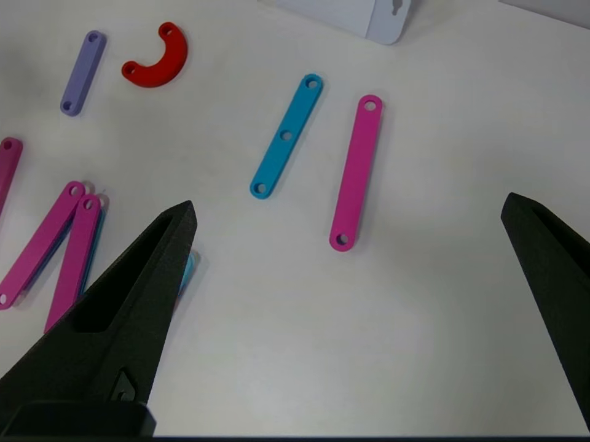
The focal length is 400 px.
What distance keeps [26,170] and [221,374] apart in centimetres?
27.4

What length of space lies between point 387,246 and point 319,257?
56 millimetres

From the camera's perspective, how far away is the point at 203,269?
0.343m

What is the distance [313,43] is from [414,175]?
15.3 centimetres

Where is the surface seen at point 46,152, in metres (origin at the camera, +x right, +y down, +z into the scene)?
(-0.238, -0.066, 0.397)

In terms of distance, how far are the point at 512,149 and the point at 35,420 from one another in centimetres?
34.0

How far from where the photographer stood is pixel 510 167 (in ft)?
1.015

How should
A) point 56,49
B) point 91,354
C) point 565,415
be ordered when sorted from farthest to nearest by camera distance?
1. point 56,49
2. point 565,415
3. point 91,354

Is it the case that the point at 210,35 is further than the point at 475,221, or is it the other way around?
the point at 210,35

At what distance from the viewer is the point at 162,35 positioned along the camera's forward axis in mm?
388

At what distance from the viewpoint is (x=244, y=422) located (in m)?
0.310

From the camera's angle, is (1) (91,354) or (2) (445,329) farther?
(2) (445,329)

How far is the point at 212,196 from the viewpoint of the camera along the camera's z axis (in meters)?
0.354

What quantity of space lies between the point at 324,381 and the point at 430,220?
0.151 metres

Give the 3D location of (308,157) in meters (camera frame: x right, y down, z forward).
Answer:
(0.012, -0.054, 0.344)

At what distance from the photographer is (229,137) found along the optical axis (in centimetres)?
36.2

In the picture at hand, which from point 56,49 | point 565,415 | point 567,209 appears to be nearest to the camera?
point 565,415

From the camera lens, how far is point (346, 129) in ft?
1.122

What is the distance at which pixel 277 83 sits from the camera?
364 mm

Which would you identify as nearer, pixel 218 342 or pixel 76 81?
pixel 218 342

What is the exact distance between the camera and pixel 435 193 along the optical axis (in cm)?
31.7

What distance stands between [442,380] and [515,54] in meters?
0.272

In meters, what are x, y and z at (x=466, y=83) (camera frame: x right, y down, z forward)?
(0.145, -0.116, 0.329)
